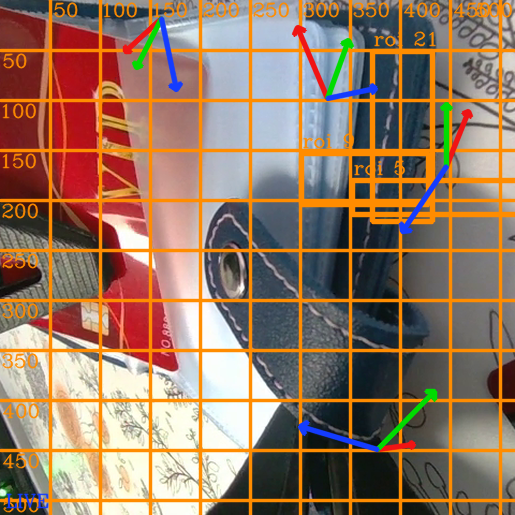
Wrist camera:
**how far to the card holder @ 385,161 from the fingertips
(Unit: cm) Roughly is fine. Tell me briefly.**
Measured from the fingertips, the card holder @ 385,161 is 6 cm away.

